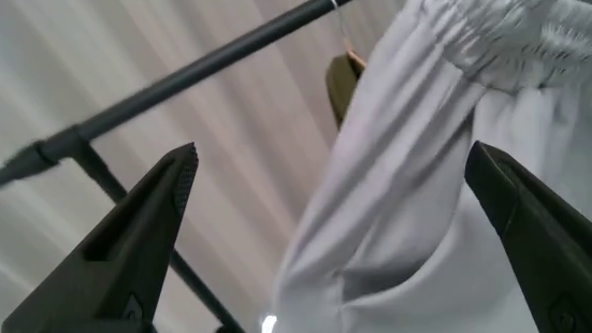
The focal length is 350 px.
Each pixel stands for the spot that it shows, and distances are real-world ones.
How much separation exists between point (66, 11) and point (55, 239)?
0.65 m

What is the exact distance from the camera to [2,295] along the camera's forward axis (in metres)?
1.04

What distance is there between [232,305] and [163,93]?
42.05 inches

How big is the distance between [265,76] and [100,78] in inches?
17.66

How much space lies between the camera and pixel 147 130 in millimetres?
1024

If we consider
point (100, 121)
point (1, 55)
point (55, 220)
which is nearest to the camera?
point (100, 121)

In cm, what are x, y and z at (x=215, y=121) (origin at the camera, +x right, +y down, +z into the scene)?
(-25.1, -13.8, 107.8)

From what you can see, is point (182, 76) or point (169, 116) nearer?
point (182, 76)

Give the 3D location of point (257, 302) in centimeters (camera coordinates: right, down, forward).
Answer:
(-15.9, 55.5, 141.7)

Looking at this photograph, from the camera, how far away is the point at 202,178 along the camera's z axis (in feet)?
3.75

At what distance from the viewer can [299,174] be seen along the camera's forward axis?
121.5 cm

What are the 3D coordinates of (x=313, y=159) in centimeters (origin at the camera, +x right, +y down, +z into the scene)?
(5.8, -2.3, 120.4)

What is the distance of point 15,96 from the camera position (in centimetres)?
84.9

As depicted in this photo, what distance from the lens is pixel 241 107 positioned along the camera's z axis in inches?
42.65

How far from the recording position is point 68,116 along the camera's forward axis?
0.90m

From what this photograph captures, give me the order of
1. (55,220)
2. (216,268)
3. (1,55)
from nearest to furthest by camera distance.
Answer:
(1,55) < (55,220) < (216,268)

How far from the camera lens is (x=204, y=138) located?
3.577ft

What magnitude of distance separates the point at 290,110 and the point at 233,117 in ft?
0.60

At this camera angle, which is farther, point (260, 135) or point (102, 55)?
point (260, 135)

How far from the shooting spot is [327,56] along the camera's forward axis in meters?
1.08

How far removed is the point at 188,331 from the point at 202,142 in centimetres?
76.6

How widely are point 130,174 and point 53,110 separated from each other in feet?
0.88

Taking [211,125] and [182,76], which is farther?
[211,125]
